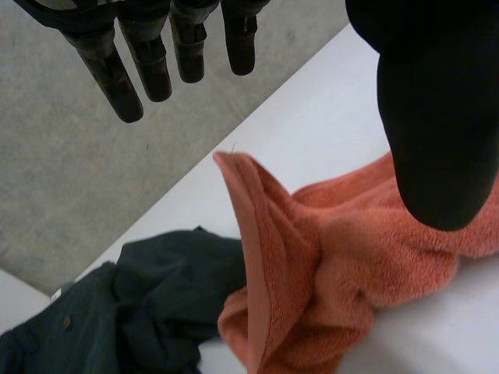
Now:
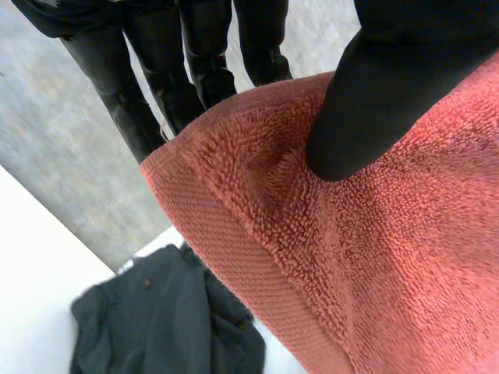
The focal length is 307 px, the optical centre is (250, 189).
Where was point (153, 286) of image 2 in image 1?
[73, 326]
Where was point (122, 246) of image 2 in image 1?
[60, 269]
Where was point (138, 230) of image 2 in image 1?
[78, 246]
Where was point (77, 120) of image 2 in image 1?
out of view
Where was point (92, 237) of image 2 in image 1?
[20, 262]
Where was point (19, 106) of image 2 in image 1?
out of view
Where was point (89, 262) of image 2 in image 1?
[15, 296]
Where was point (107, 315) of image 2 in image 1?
[20, 373]
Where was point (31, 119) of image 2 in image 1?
out of view
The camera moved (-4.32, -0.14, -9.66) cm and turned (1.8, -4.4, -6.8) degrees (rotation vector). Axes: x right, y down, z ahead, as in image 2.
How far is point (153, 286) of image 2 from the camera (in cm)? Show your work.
In image 1: (73, 326)
Lens distortion: small
Without the rotation = (73, 326) rotated by (-1.8, 4.4, 6.8) degrees = (86, 312)
Parallax in x = 86 − 153 = -67 px
Pixels from centre = 86 − 250 = -164 px
Depth = (focal length × move right − pixels from centre × move ahead) / parallax = (307 × (-4.32) − (-164) × (-9.66)) / (-67) = (-1326.24 − 1584.24) / (-67) = -2910.48 / (-67) = 43.4 cm
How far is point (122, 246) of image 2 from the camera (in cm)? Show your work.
In image 1: (60, 269)
Lens distortion: small
Without the rotation = (60, 269) rotated by (-1.8, 4.4, 6.8) degrees = (82, 255)
Parallax in x = 82 − 122 = -40 px
Pixels from centre = 82 − 250 = -168 px
Depth = (focal length × move right − pixels from centre × move ahead) / parallax = (307 × (-4.32) − (-168) × (-9.66)) / (-40) = (-1326.24 − 1622.88) / (-40) = -2949.12 / (-40) = 73.7 cm
